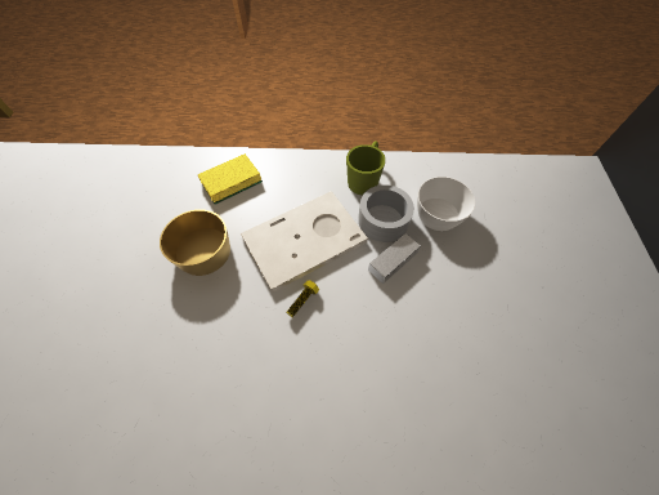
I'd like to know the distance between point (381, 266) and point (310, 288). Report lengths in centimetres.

13

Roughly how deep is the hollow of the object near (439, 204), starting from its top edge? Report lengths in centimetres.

5

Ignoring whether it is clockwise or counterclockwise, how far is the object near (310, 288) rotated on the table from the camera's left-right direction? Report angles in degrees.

55

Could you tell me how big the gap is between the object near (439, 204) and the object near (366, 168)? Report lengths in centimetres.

8

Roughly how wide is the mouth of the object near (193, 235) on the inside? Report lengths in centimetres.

11

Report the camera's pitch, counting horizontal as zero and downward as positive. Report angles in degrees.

60

